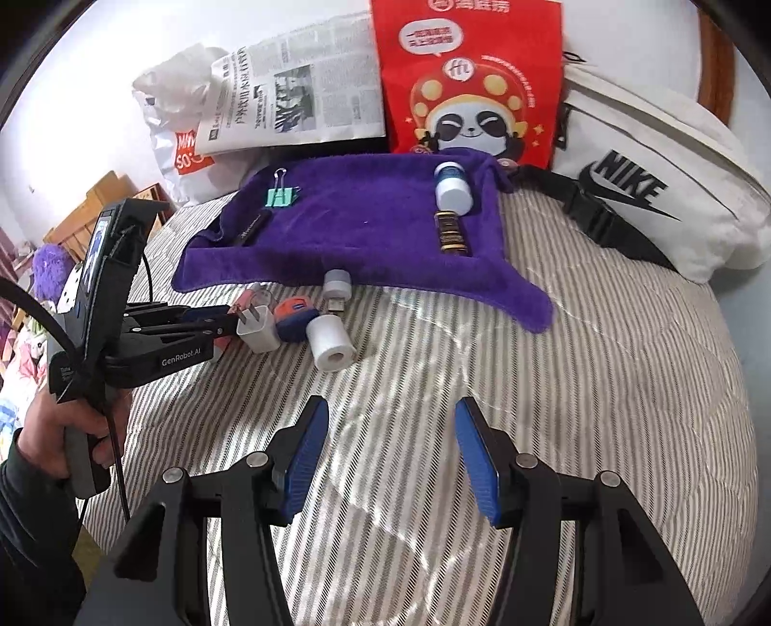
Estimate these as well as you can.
**Question:** Moving the white Nike pouch at (614, 146) away from the photo's centre by pulling: which side is the puller on, right or left?
**Answer:** Right.

**Question:** If the image were mirrored left to right before planning, on which side, left or right, would the white Nike pouch at (614, 146) appear?
**Answer:** Left.

**Question:** Subtracting the camera distance of the white roll at (333, 350) from that of the newspaper at (306, 85), is the result negative or positive?
**Answer:** Positive.

